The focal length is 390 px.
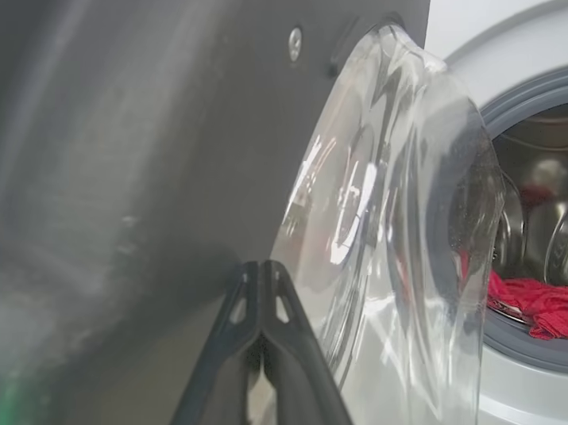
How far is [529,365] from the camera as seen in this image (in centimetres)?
47.5

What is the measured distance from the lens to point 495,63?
39.4 centimetres

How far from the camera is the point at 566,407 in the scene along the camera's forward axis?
18.19 inches

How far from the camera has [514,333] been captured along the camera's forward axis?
477 mm

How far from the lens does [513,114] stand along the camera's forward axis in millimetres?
403

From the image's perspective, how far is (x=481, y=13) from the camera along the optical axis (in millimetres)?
367

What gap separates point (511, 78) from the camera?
0.394 meters
